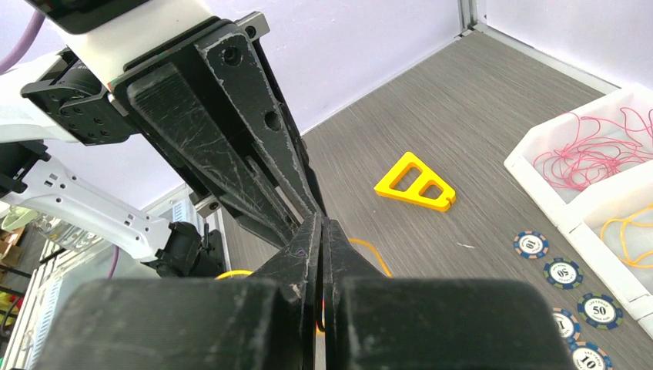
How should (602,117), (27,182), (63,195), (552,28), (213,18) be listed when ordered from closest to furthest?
(213,18), (27,182), (63,195), (602,117), (552,28)

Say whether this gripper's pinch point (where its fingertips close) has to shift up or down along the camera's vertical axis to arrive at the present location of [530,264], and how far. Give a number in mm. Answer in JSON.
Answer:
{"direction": "down", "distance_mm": 86}

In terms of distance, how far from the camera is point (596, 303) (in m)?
0.379

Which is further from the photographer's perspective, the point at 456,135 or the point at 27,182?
the point at 456,135

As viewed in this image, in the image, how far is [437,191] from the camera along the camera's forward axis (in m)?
0.550

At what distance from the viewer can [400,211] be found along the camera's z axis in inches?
21.94

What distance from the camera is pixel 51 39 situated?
0.571m

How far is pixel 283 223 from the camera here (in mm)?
155

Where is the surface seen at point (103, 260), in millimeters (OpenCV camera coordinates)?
(-553, 182, 811)

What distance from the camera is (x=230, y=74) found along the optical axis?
0.142 meters

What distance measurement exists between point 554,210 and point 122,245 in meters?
0.598

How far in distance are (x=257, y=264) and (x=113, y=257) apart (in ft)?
1.407

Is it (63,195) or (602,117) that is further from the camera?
(602,117)

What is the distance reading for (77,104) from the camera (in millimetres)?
228

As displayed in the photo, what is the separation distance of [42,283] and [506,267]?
3.536 feet

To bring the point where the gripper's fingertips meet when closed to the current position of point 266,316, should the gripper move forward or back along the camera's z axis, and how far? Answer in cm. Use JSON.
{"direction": "back", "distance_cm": 11.3}

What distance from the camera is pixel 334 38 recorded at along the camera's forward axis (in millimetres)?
737

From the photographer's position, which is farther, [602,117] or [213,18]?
[602,117]

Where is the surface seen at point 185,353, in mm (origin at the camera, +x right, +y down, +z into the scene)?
(-13, 15, 30)

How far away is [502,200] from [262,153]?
0.449 meters

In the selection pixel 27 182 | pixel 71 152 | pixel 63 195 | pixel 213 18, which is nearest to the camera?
pixel 213 18

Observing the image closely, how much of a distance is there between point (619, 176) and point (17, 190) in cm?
68.8

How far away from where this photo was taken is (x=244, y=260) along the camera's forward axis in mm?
632

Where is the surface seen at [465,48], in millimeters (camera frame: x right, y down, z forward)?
(303, -305, 732)

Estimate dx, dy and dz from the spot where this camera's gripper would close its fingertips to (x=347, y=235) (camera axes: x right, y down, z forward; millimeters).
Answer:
(36, 68, 423)

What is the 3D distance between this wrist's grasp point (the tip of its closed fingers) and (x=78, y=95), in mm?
202

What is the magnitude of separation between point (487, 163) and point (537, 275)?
19.4 cm
